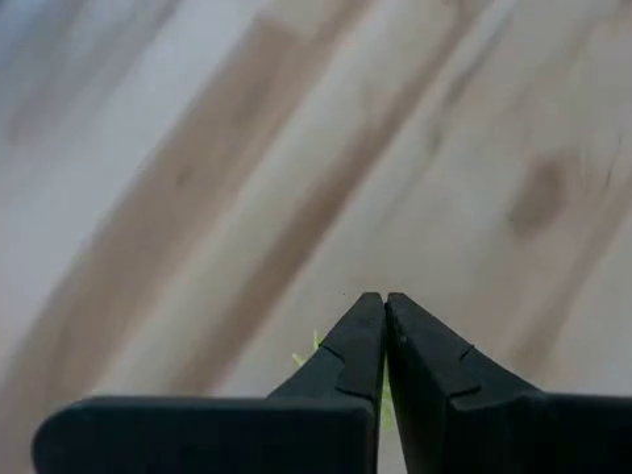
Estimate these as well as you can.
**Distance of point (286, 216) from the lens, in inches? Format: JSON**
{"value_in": 7}

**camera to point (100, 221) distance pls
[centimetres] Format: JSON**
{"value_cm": 20}

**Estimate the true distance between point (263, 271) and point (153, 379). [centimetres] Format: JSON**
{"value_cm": 7}

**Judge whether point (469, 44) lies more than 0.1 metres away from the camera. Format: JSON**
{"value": true}

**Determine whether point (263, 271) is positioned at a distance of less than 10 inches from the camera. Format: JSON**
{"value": true}

